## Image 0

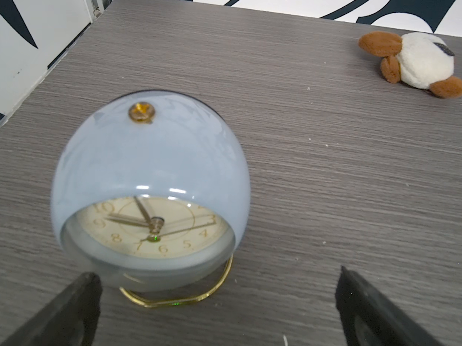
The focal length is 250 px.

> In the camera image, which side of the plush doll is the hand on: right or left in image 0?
left
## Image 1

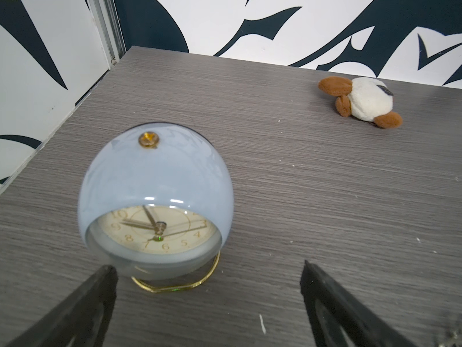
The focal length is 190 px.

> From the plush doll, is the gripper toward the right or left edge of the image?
left
